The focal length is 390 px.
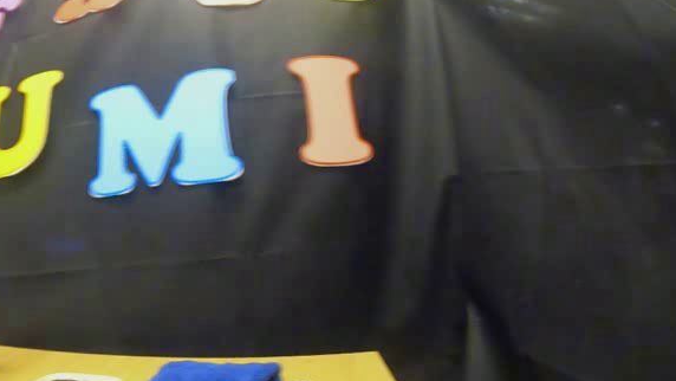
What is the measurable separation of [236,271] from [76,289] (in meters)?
0.326

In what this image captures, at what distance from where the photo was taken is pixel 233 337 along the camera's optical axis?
0.632 meters

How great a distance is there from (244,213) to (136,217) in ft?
0.669

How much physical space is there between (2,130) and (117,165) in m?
0.344

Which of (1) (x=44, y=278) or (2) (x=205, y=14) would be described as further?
(2) (x=205, y=14)

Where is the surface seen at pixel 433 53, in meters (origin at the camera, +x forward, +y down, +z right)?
(0.751, -0.333, 0.206)

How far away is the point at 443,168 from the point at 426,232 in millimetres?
140

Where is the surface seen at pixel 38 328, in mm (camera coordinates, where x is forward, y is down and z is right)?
(558, 288, -598)

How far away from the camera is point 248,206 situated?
2.249ft

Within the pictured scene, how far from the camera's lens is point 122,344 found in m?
0.589

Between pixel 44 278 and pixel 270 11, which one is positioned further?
pixel 270 11

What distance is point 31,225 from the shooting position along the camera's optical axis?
60.3 centimetres

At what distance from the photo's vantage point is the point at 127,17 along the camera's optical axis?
73.8cm

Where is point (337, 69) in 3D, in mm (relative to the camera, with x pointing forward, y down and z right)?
(772, -290, 9)

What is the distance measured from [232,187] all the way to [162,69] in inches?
13.28

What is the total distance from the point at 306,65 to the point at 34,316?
81.1cm

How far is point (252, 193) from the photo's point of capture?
2.267 feet

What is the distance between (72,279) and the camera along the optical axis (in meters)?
0.597

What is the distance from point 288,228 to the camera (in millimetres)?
690

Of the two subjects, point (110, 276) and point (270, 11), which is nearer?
point (110, 276)

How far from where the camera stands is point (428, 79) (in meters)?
0.741
